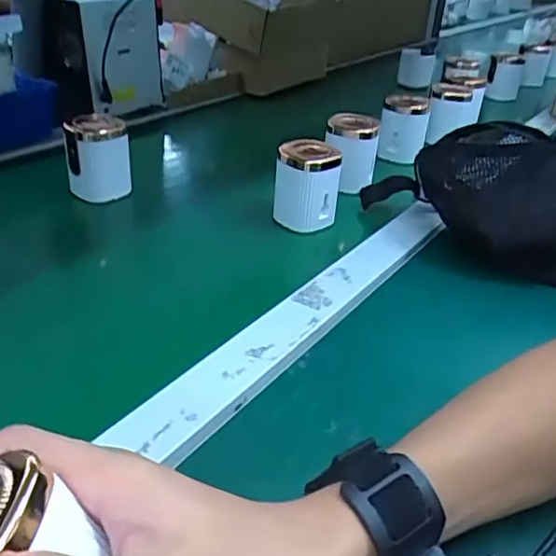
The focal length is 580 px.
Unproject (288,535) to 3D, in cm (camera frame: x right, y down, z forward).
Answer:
(0.4, 9.1, 20.6)

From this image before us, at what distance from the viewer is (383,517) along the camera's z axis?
0.221 meters

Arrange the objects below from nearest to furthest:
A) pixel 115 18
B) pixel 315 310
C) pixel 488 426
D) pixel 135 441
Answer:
pixel 488 426 → pixel 135 441 → pixel 315 310 → pixel 115 18

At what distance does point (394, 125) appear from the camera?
70.6cm

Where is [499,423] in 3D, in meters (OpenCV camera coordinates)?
(0.101, 0.067, 0.266)

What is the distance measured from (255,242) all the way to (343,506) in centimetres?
39.5

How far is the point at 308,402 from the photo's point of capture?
35.9 centimetres

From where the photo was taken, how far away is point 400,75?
106.6 centimetres

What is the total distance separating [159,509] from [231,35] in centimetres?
85.0

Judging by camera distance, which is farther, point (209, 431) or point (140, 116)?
point (140, 116)

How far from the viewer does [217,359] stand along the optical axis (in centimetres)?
38.3

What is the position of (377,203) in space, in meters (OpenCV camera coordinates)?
(0.102, -0.076, 0.601)

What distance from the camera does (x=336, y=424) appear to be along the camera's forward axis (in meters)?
0.344

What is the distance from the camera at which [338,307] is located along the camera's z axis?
0.441 meters

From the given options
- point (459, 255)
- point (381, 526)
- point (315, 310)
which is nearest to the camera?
point (381, 526)

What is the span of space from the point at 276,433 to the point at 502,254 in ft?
0.889

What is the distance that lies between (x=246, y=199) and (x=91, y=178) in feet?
0.505

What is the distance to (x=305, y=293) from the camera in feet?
1.495

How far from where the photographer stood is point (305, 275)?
2.034 ft

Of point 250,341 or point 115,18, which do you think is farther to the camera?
point 115,18

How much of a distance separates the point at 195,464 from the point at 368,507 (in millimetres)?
123

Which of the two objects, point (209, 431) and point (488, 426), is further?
point (209, 431)

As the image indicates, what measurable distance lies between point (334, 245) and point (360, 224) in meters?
0.037
